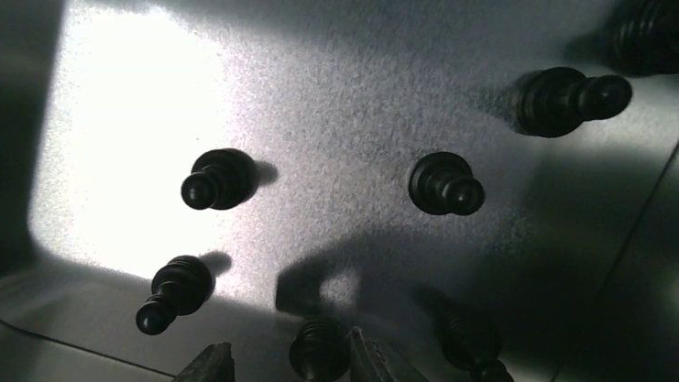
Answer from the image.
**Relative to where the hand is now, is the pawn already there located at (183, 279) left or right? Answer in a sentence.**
Measured against the claw, the pawn already there located at (183, 279) lies left.

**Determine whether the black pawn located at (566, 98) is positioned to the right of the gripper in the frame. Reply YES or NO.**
YES.

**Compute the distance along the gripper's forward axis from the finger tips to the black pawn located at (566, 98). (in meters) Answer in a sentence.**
Looking down the gripper's axis, the fingertips are behind the black pawn located at (566, 98) by 0.014 m.

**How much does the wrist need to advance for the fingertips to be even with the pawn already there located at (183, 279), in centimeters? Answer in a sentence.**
The forward offset of the pawn already there located at (183, 279) from the gripper's fingertips along the gripper's pointing direction is 1.8 cm.

